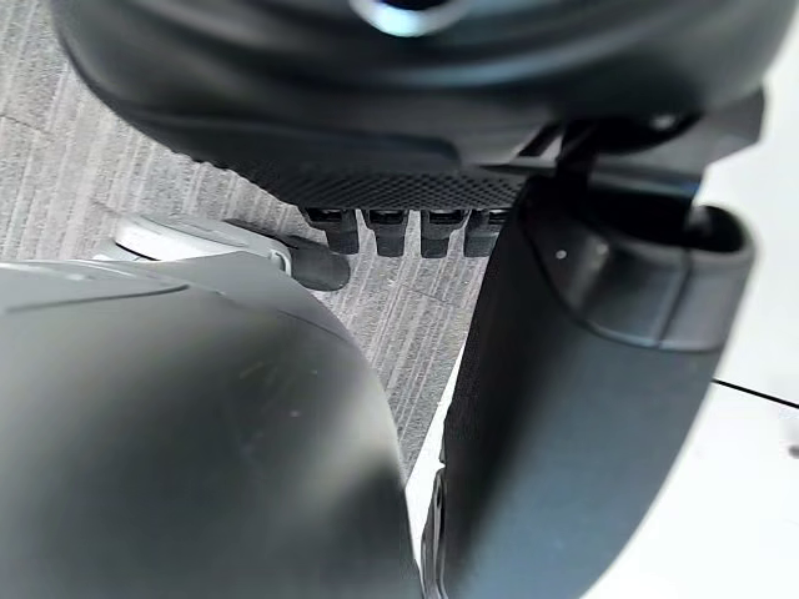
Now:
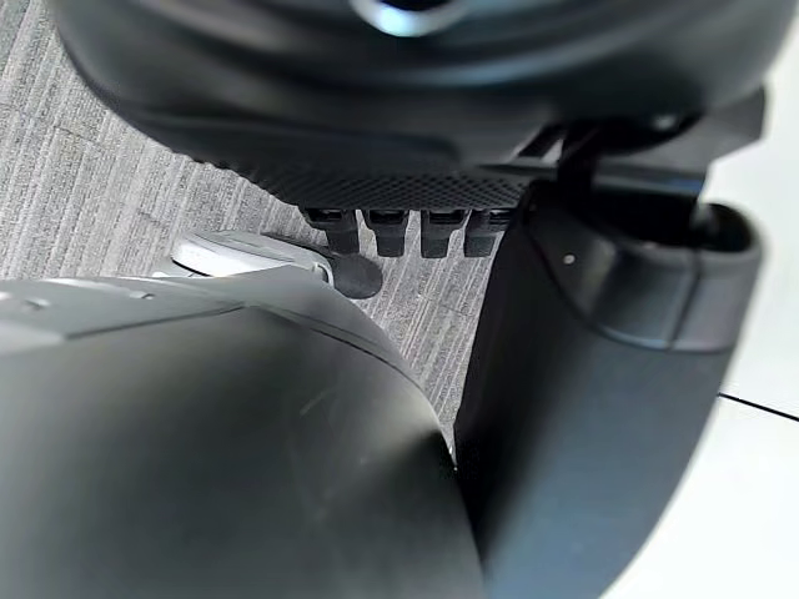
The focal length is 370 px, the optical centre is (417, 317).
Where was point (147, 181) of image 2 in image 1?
[100, 169]
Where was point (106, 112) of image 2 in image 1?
[55, 99]
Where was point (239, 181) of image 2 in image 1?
[198, 167]
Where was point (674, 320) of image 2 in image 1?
moved
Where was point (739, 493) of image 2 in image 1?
[699, 468]
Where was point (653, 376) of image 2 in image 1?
moved
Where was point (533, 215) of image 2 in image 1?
on the gripper
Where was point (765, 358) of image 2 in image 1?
hidden
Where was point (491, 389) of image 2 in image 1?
moved
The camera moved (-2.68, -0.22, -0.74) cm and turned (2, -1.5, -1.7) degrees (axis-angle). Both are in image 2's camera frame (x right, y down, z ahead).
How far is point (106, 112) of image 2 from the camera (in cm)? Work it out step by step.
Match in image 1: (55, 99)
Lens distortion: too large to triangulate
Depth ≈ 47.2 cm
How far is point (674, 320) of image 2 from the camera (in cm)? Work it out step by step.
Match in image 1: it moved, so can't triangulate
Depth ≈ 5.0 cm
